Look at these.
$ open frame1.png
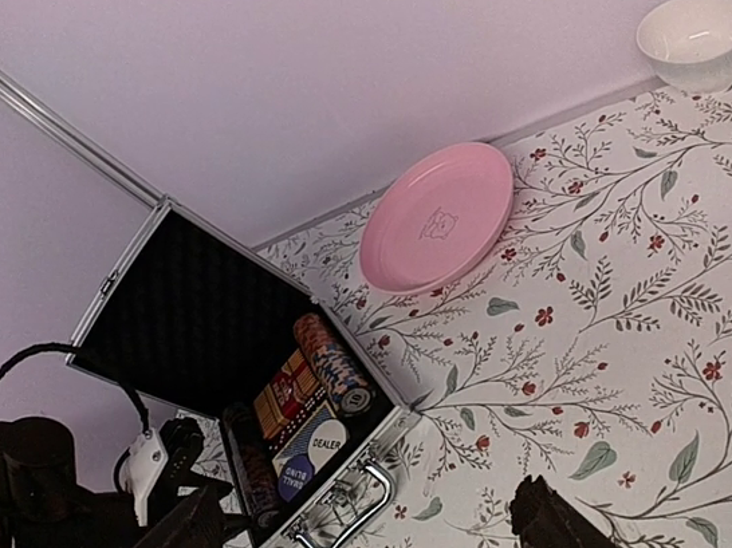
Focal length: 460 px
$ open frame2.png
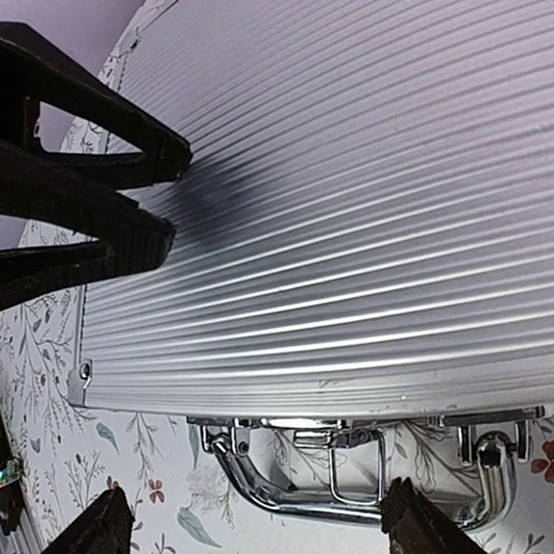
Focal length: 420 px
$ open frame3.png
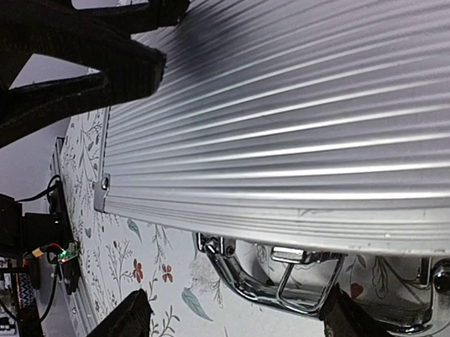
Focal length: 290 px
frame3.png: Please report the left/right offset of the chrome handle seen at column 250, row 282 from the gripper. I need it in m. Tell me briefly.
About 0.008 metres right.

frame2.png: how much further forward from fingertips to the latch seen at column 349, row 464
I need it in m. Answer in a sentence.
The latch seen at column 349, row 464 is 0.039 metres ahead.

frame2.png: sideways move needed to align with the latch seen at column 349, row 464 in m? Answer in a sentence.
That's 0.034 metres right.

